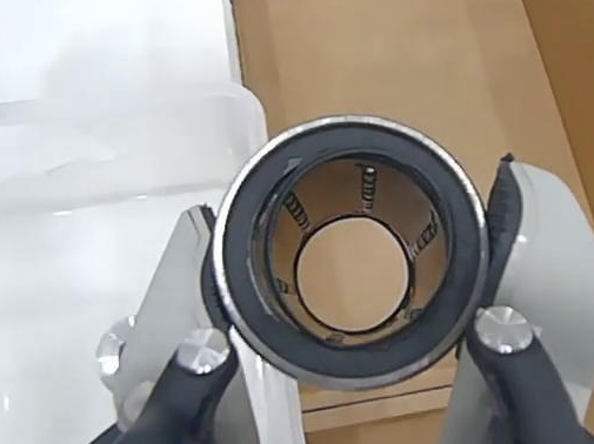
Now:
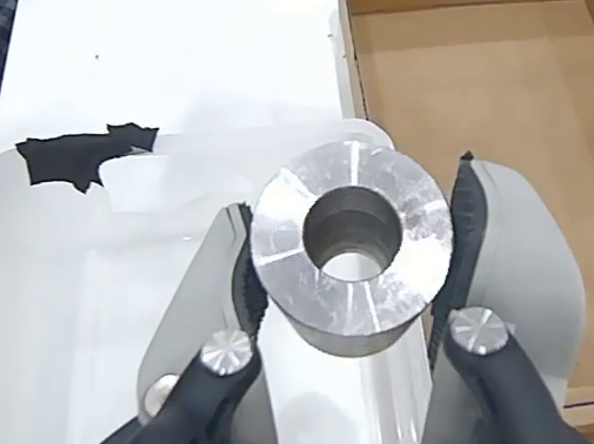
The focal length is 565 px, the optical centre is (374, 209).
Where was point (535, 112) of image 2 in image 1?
[440, 58]
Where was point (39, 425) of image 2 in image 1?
out of view
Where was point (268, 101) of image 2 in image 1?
[146, 47]
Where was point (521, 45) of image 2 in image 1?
out of view
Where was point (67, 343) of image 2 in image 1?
out of view
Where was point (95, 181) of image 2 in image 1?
out of view
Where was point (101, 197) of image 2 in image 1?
out of view
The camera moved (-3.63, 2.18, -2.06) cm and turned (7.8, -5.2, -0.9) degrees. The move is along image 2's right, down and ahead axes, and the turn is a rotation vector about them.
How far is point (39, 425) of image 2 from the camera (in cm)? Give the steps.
Same point in image 1: out of view, so can't triangulate
Estimated depth ≈ 30.1 cm
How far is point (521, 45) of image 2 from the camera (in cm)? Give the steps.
Same point in image 1: out of view, so can't triangulate
Estimated depth ≈ 43.3 cm
